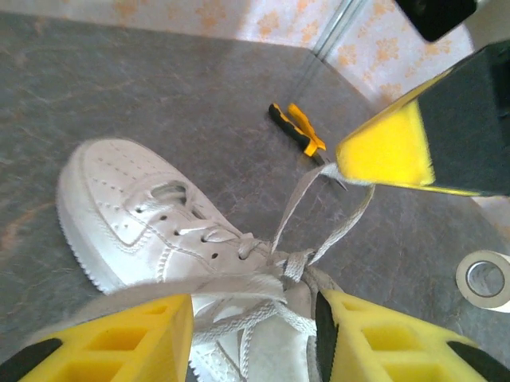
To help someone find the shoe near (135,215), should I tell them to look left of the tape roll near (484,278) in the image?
yes
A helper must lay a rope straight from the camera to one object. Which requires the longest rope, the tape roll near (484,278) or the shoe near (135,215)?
the tape roll
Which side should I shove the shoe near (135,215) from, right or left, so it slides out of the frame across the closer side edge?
right
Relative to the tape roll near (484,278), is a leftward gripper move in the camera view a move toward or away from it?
away from
